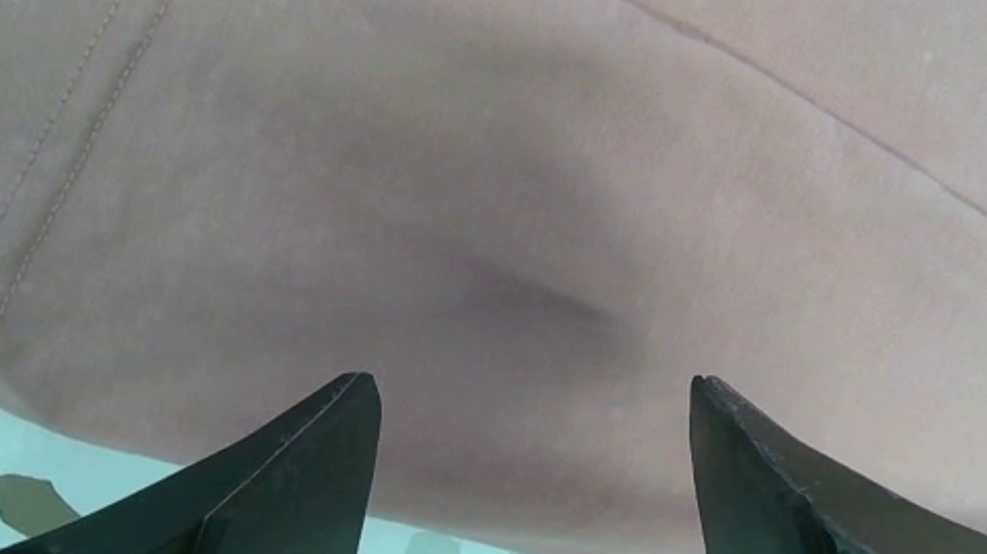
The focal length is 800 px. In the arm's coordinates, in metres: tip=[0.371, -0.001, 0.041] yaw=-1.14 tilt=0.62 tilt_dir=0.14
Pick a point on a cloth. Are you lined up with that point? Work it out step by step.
Cloth: at (536, 93)
Going straight down, the gripper lands at: (509, 337)
Offset right in the picture: about 0.006 m
Offset up in the picture: about 0.052 m
Picture right, in the arm's axes = (cos(yaw), sin(yaw)) = (cos(-1.14), sin(-1.14)) = (0.418, -0.909)
Picture up, in the arm's axes = (-sin(yaw), cos(yaw)) = (0.909, 0.418)
Move = offset right * picture right + offset up * picture up = 0.006 * (0.418, -0.909) + 0.052 * (0.909, 0.418) = (0.050, 0.016) m
Target = tip + move = (0.371, -0.001) + (0.050, 0.016) = (0.421, 0.015) m
Distance to move = sqrt(0.050^2 + 0.016^2) = 0.052 m
Lined up (within 0.02 m)? 0.052 >= 0.02, so no
